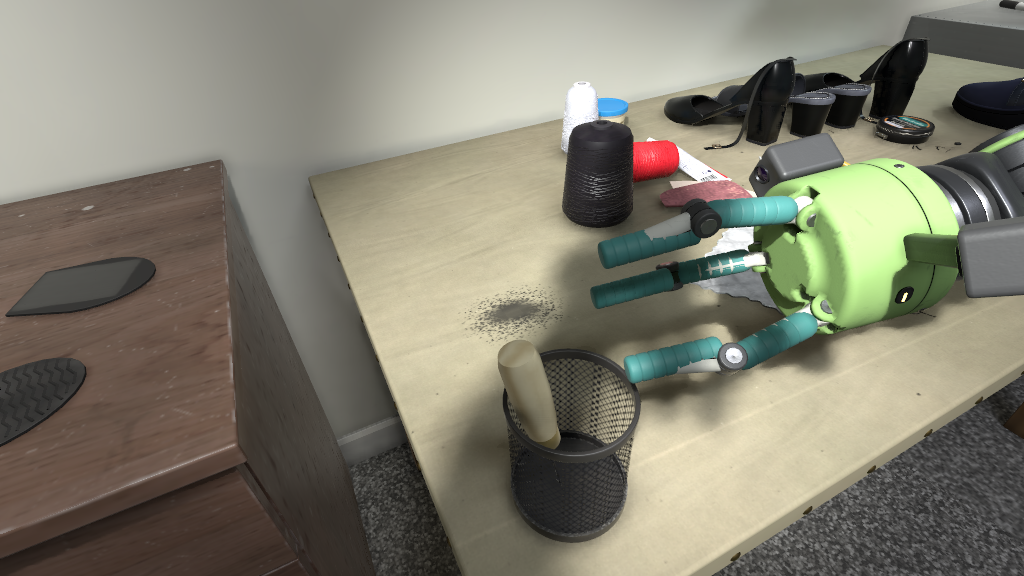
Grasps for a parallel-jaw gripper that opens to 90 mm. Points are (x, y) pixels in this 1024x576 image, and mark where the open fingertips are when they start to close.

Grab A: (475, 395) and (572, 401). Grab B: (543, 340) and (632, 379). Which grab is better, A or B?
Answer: A

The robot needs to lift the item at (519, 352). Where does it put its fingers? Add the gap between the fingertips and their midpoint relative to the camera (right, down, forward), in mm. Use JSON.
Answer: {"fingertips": [[485, 379], [566, 384]], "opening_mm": 48, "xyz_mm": [8, 55, 292]}

